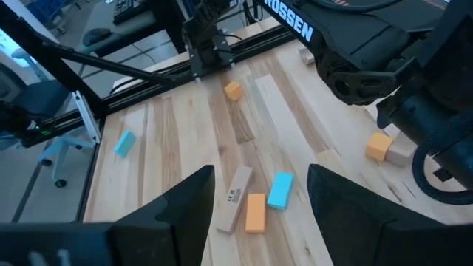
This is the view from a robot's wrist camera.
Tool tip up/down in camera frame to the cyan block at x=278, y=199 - Down.
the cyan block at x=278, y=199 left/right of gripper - Right.
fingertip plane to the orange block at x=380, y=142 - 262 millimetres.
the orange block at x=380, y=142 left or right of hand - Right.
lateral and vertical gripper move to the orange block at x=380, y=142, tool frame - 218 millimetres to the right, then 91 millimetres down.
